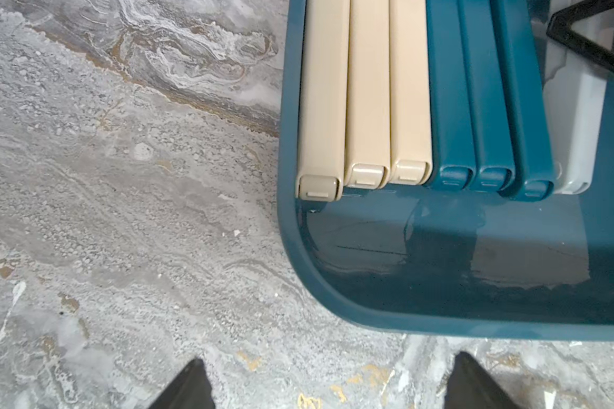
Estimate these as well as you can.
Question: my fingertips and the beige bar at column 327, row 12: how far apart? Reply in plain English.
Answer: Distance from the claw tips to the beige bar at column 327, row 12 is estimated at 179 mm.

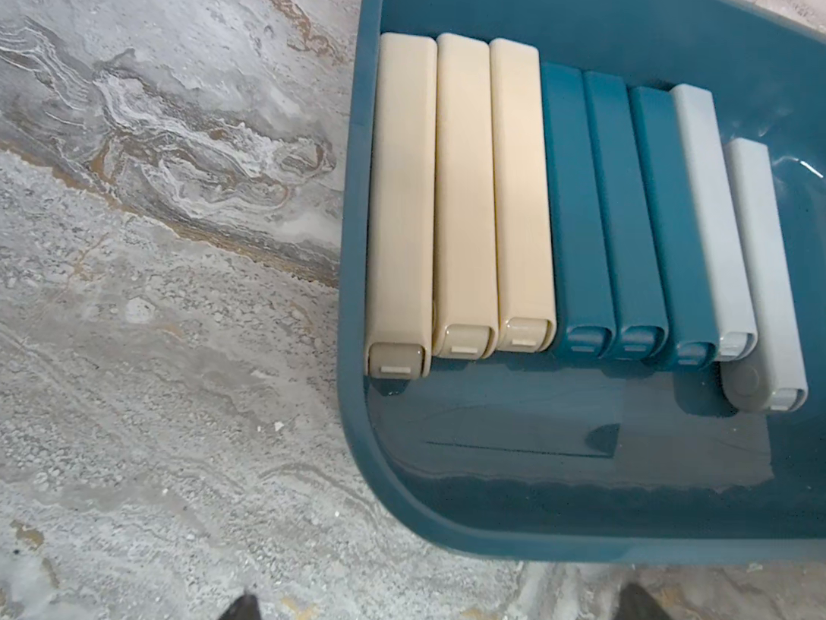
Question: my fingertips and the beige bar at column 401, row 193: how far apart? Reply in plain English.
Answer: Distance from the claw tips to the beige bar at column 401, row 193 is estimated at 149 mm.

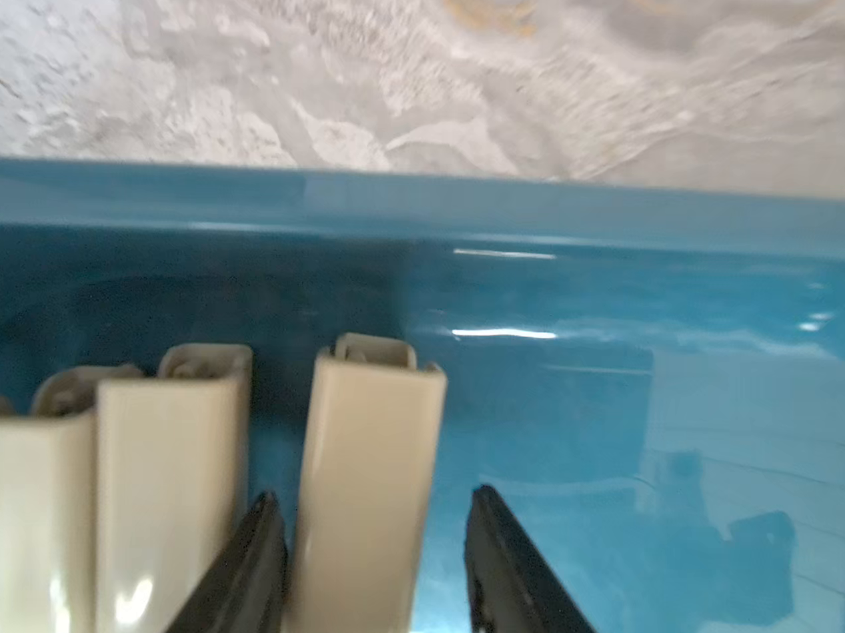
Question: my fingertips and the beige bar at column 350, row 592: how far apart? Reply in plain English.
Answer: Distance from the claw tips to the beige bar at column 350, row 592 is estimated at 15 mm.

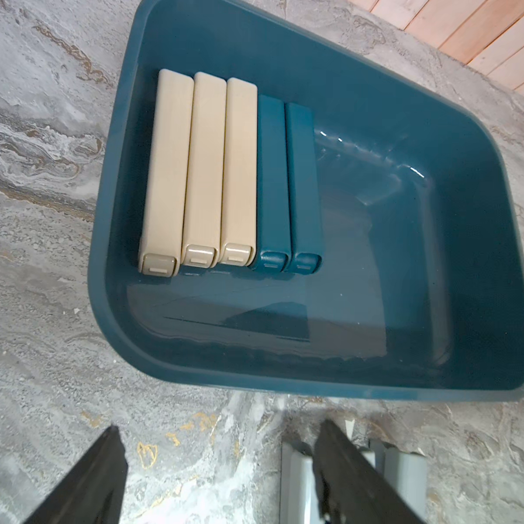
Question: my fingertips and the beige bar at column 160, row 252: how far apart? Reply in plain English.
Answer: Distance from the claw tips to the beige bar at column 160, row 252 is estimated at 120 mm.

